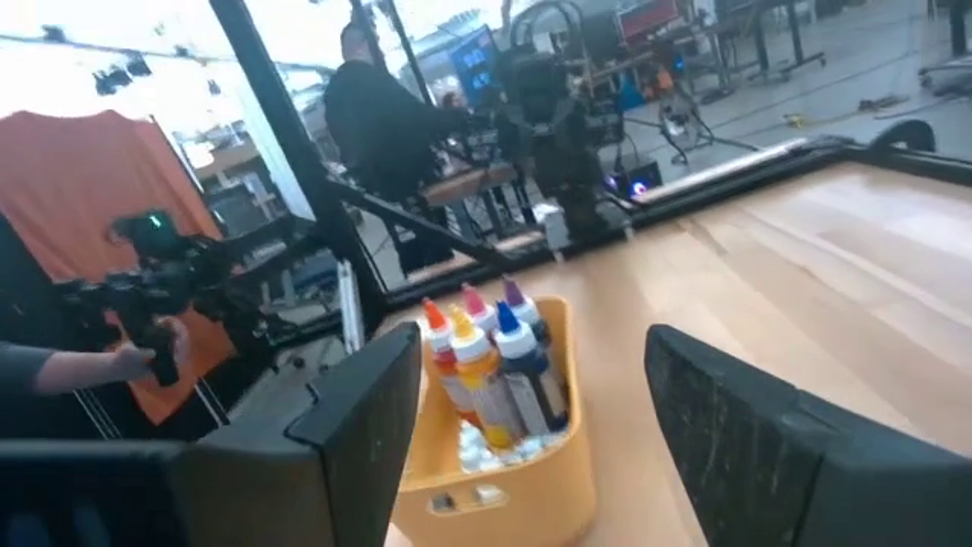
(1) Report the distance the yellow tray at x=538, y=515 lies ahead of the fingertips along the gripper's heading.
[A] 23.1 centimeters [B] 48.8 centimeters [C] 5.2 centimeters [D] 11.0 centimeters
Solution: D
(2) What translation, sideways and vertical only, points the jaws at the yellow tray?
[A] right by 1.8 centimeters, then down by 16.3 centimeters [B] right by 1.8 centimeters, then up by 16.3 centimeters
Solution: A
(3) Check the distance from my fingertips to the bottle at x=527, y=371.
[A] 64.5 centimeters [B] 39.9 centimeters [C] 24.7 centimeters
Solution: C
